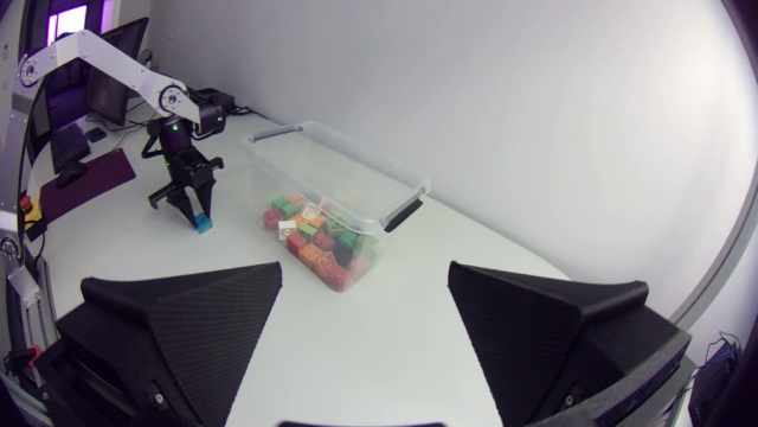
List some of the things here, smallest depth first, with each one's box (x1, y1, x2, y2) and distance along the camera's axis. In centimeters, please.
green block: [338, 231, 358, 249], 34.3 cm
green block: [323, 218, 348, 238], 35.0 cm
red block: [314, 231, 335, 251], 38.1 cm
green block: [297, 223, 317, 243], 39.5 cm
red block: [327, 265, 349, 292], 40.1 cm
green block: [280, 203, 300, 219], 40.2 cm
orange block: [314, 251, 336, 280], 41.1 cm
orange block: [298, 243, 323, 269], 42.0 cm
red block: [287, 232, 308, 256], 43.3 cm
red block: [263, 210, 282, 230], 45.3 cm
clear plastic container: [242, 122, 430, 292], 54.0 cm

